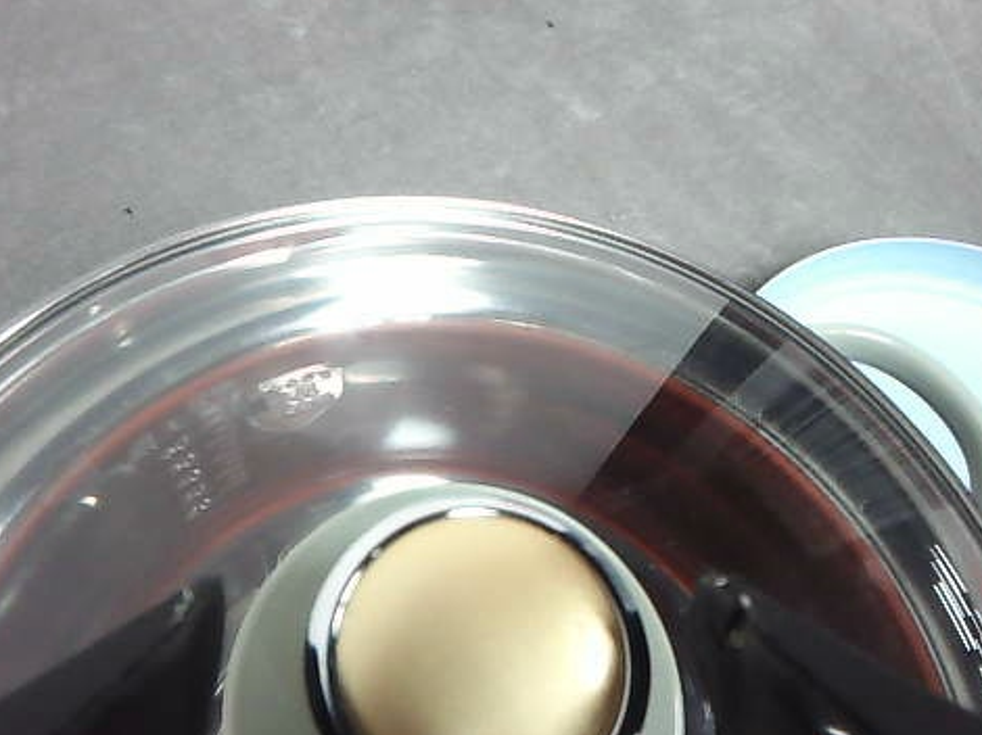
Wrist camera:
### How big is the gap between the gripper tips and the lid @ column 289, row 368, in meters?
roughly 0.114 meters

